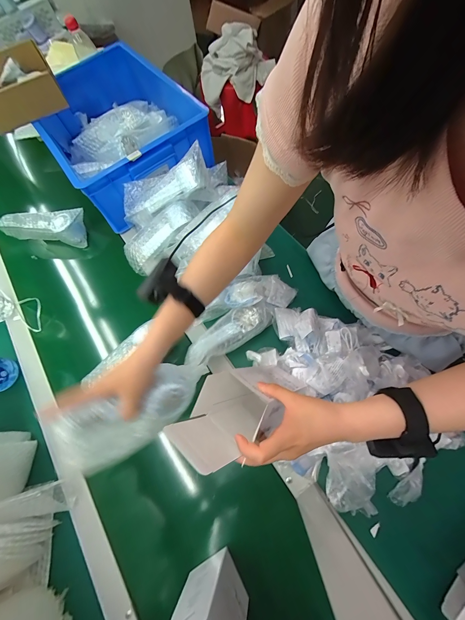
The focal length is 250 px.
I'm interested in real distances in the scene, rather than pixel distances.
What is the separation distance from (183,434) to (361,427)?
199mm

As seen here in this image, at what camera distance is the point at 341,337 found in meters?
0.442

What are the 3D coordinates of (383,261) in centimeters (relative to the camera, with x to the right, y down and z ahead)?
(13.8, -4.4, 23.0)

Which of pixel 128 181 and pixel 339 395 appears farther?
pixel 128 181

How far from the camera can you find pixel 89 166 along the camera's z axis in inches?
22.41

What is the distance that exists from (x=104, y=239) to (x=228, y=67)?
3.182 feet

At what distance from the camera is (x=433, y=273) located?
0.658ft

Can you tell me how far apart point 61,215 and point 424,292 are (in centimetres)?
77.1

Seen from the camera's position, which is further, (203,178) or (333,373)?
(203,178)

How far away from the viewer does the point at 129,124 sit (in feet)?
2.131

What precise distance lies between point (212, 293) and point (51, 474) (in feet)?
1.633

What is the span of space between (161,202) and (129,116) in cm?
29.9

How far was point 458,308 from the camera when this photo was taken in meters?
0.207

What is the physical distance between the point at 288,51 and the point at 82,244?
0.659 meters

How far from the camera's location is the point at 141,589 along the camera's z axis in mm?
472

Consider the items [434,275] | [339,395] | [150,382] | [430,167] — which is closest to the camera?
[430,167]

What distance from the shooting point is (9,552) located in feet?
1.186

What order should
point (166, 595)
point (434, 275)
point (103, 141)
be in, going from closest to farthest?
point (434, 275) → point (166, 595) → point (103, 141)

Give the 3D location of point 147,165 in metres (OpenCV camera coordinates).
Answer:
(-0.191, -0.326, 0.566)

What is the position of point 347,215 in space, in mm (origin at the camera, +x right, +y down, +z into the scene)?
(106, -88, 233)

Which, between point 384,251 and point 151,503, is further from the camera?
point 151,503

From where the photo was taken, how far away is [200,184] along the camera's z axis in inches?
20.20

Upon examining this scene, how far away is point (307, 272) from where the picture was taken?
1.849 feet
